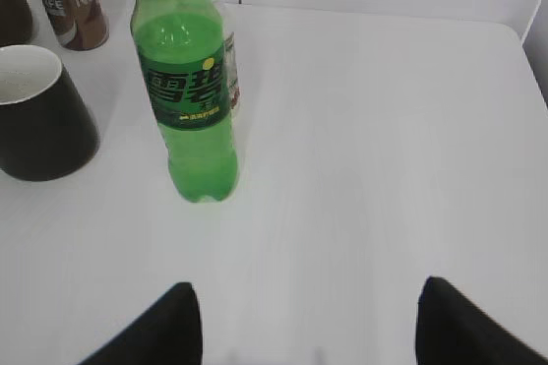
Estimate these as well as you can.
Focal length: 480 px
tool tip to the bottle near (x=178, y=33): 213 mm
